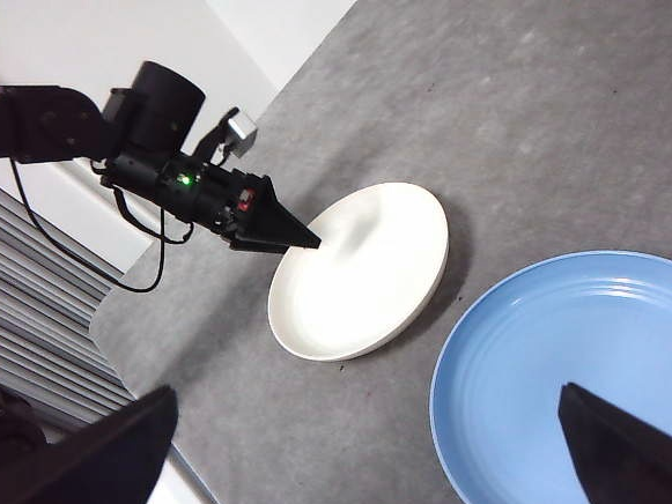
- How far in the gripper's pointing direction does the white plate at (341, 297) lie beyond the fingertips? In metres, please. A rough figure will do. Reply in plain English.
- In the gripper's forward direction, the gap from the tips to the white plate at (341, 297) measures 0.36 metres.
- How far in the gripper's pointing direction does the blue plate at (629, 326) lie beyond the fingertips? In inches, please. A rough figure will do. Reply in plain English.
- The blue plate at (629, 326) lies ahead of the gripper tips, along the gripper axis, by 8 inches.
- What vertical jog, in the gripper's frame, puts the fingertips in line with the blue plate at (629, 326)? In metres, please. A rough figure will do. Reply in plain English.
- For the arm to point straight at the blue plate at (629, 326), its up/down shift in the end effector's frame is 0.08 metres down.
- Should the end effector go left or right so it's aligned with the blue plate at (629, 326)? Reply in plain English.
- To bring the tool in line with the blue plate at (629, 326), nudge it right.
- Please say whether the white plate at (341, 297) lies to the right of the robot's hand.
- No.
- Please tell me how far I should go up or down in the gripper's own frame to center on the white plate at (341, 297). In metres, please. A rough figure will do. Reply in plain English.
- The up/down move of the end effector in its own frame that lines it up with the white plate at (341, 297) is 0.13 metres down.
